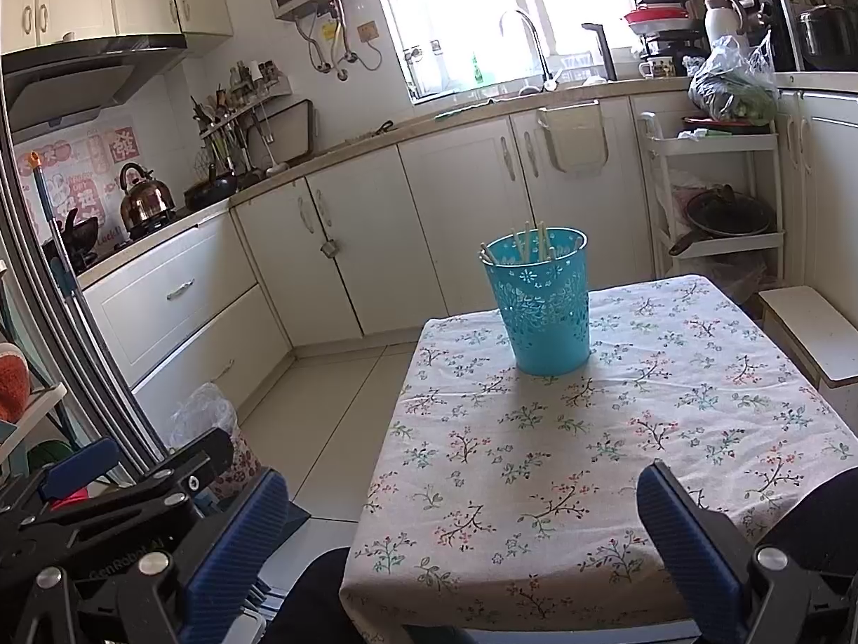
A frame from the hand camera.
grip width for the teal basket - 108 millimetres
the teal basket end-to-end length - 195 millimetres
closest to lens, the teal basket or the kettle at (x=149, y=205) - The teal basket
